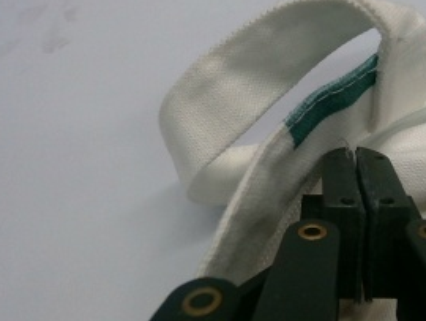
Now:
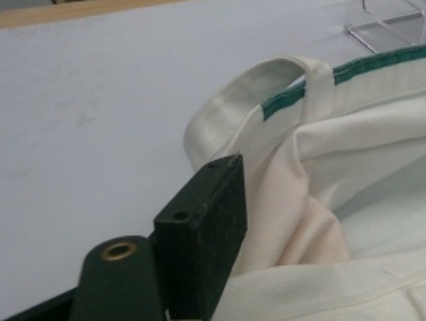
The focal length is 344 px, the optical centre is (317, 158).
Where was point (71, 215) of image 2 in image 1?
[22, 209]
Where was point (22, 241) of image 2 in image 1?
out of view
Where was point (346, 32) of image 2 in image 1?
out of view
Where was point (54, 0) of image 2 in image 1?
out of view
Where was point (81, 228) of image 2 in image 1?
[33, 233]
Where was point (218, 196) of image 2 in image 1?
on the gripper
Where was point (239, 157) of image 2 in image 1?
on the gripper
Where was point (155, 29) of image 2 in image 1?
out of view
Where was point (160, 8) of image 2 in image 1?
out of view
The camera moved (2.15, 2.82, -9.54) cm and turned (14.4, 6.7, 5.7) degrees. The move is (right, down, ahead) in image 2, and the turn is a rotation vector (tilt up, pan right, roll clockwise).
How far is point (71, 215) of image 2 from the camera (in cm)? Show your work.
Same point in image 1: (22, 209)
Lens distortion: small
Without the rotation = (22, 209) rotated by (-14.4, -6.7, -5.7) degrees = (-76, 355)
Disparity in x = -76 − 71 = -147 px
Pixels from centre = -76 − 317 = -393 px
Depth = (focal length × move right − pixels from centre × move ahead) ÷ disparity = (344 × 2.15 − (-393) × (-9.54)) ÷ (-147) = (739.6 − 3749.22) ÷ (-147) = -3009.62 ÷ (-147) = 20.5 cm
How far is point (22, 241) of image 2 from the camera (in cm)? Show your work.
Same point in image 1: out of view, so can't triangulate
Depth by eye ≈ 19.1 cm
